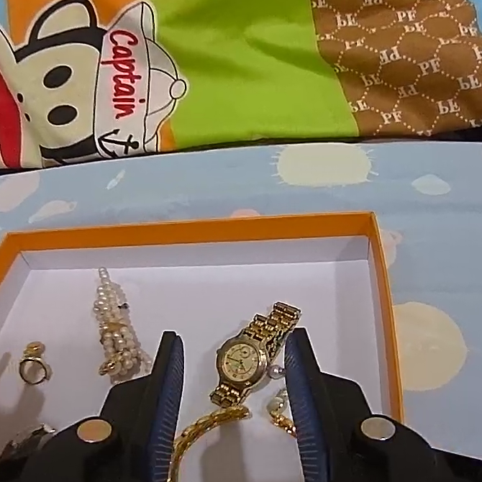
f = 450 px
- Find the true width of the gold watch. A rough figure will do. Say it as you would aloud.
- twenty millimetres
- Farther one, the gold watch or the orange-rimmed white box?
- the orange-rimmed white box
